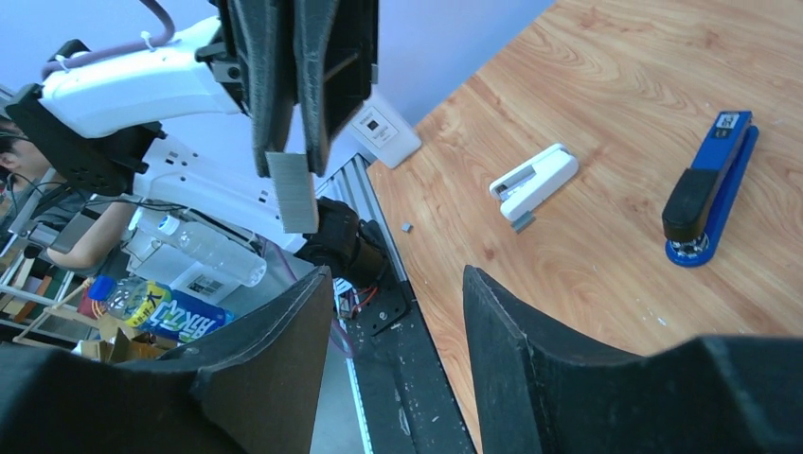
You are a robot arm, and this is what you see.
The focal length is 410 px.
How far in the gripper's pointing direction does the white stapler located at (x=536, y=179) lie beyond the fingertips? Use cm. 27.0
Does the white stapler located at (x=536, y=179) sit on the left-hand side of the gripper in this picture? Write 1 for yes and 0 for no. 0
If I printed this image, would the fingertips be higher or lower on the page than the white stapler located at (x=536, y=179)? lower
